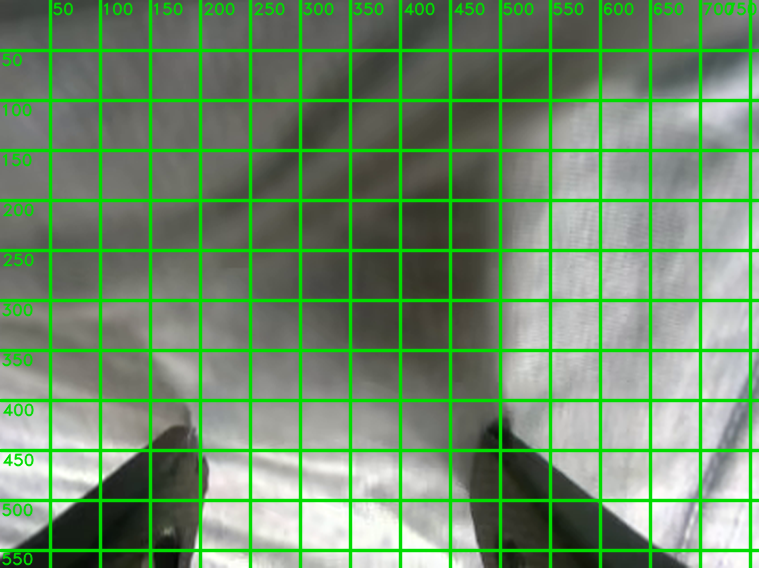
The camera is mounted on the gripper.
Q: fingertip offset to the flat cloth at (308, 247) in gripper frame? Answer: Roughly 4 mm left, 38 mm up and 0 mm forward.
